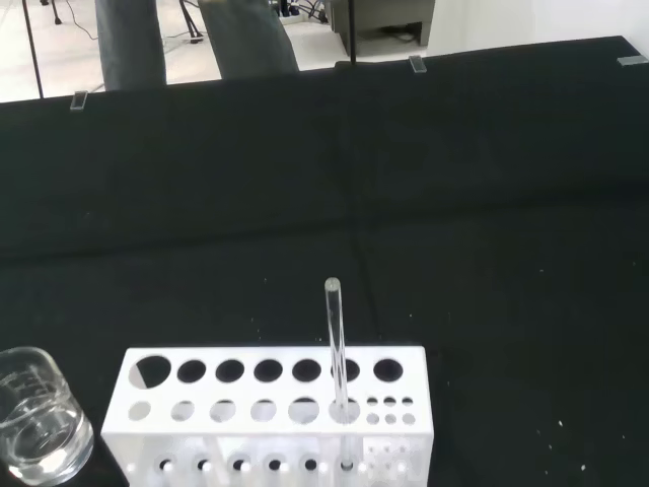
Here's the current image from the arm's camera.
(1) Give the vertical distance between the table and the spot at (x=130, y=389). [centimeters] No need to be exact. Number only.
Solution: 9
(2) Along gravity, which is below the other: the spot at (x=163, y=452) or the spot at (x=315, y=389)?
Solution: spot at (x=163, y=452)
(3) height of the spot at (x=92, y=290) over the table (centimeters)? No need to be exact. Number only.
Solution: 0
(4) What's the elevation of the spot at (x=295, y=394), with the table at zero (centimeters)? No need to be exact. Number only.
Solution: 9
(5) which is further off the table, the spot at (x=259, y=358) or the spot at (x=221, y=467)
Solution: spot at (x=259, y=358)
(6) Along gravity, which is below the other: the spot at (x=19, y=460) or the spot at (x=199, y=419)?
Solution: spot at (x=19, y=460)
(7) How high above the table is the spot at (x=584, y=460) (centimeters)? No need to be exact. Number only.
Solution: 0
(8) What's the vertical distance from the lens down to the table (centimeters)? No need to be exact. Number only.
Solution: 48
